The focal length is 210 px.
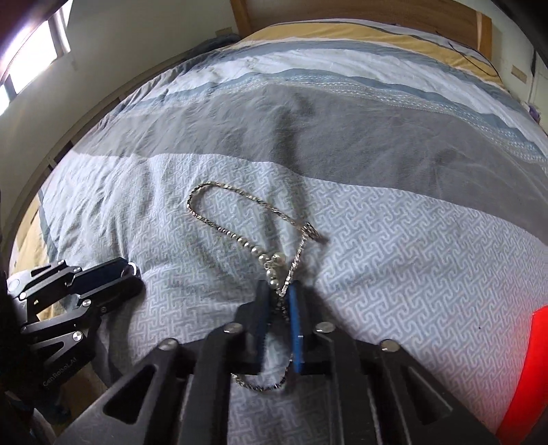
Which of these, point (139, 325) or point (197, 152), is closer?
point (139, 325)

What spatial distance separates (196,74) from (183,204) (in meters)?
0.662

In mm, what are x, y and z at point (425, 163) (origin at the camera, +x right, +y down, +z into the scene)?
(112, -53, 126)

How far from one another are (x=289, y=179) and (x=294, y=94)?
154 millimetres

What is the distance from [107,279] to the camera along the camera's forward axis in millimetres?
120

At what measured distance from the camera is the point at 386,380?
0.049 m

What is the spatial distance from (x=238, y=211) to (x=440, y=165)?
0.517 ft

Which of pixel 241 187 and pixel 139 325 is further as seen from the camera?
pixel 241 187

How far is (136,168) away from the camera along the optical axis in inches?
7.88

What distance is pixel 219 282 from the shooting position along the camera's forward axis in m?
0.110

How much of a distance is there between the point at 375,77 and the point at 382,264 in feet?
1.088

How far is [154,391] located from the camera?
1.62 inches

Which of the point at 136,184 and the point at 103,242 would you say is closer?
the point at 103,242

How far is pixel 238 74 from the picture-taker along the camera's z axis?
35.5cm

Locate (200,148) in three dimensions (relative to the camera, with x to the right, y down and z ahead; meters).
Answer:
(-0.076, -0.083, 0.185)

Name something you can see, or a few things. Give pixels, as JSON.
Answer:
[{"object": "chain", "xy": [223, 229]}]

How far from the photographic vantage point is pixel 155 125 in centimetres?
28.5

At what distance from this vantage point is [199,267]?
0.117 metres
